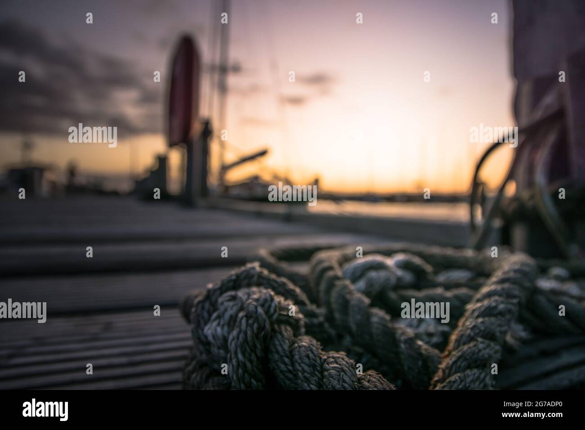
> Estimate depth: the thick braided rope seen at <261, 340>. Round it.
approximately 36 centimetres
